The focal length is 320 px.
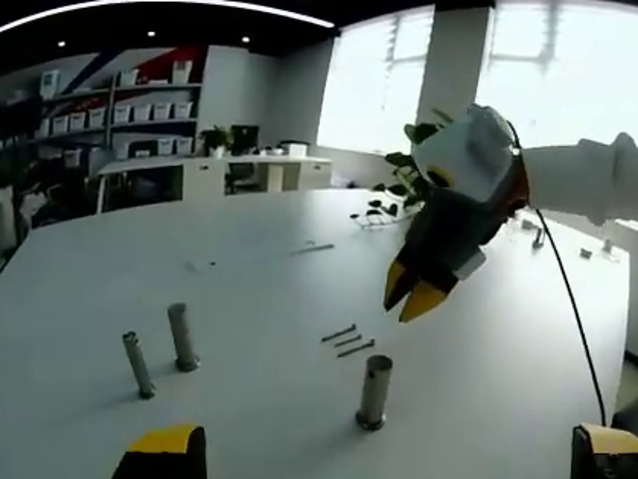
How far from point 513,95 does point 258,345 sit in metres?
2.776

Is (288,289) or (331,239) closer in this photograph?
(288,289)

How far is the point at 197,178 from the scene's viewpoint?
273.1 centimetres

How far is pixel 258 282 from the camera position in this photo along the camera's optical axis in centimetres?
48.0

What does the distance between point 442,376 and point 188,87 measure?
210.94 inches

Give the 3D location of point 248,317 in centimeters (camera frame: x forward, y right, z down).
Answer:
(38.5, -8.9, 9.2)

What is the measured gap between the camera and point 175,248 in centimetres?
59.7

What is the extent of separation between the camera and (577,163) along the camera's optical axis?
0.216 m

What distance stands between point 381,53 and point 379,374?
13.001ft

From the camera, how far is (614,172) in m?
0.193

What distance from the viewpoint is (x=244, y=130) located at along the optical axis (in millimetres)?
3639

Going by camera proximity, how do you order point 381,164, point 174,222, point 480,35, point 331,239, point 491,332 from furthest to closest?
point 381,164, point 480,35, point 174,222, point 331,239, point 491,332

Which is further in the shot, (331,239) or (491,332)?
(331,239)

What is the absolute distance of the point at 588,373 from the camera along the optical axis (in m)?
0.279

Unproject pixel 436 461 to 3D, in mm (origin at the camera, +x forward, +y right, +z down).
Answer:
(192, 84, 170)

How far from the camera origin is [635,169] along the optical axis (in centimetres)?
17.6

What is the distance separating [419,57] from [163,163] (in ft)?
8.865

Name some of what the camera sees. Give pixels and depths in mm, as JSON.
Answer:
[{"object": "lone pin", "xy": [375, 393], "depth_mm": 217}]
